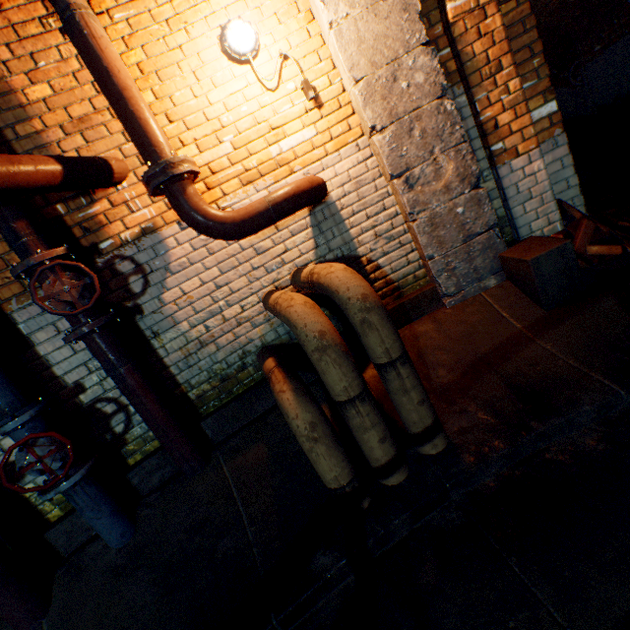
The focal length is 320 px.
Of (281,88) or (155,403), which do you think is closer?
(155,403)

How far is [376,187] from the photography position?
9.21 feet

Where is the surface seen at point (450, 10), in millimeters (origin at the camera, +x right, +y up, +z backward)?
(1009, 2271, -2348)

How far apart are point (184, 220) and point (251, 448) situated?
1.84 metres

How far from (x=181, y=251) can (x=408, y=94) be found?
2.19 m

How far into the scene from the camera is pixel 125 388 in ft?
7.39

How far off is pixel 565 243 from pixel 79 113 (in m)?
3.72

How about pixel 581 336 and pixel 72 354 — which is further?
pixel 72 354

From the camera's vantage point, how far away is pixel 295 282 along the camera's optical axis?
265 cm

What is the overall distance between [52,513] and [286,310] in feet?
7.80

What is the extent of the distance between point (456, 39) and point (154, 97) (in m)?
2.37

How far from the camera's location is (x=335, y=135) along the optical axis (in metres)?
2.69

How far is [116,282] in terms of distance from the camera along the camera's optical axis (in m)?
2.48

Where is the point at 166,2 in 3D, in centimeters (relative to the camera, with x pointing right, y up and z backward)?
(-110, 232, -234)

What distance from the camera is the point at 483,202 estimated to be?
2.69 meters

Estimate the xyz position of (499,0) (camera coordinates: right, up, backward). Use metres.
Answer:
(1.38, 2.36, -2.36)

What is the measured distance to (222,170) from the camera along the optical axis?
2600 mm

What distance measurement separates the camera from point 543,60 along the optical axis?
8.39 feet

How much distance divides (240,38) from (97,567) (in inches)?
154

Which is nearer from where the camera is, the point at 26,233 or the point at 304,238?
the point at 26,233

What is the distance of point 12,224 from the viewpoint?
6.42ft
